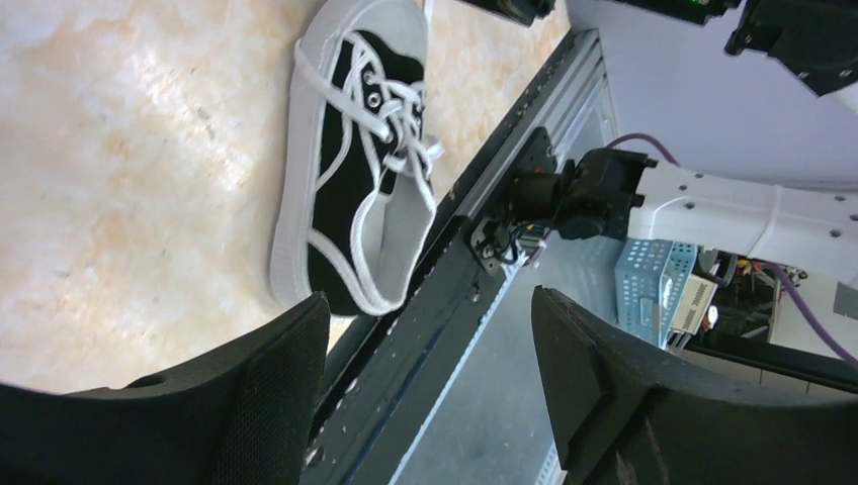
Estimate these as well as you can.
How far does the sneaker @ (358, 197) sit from the gripper fingertips?
A: 7.8cm
B: 14.0cm
B

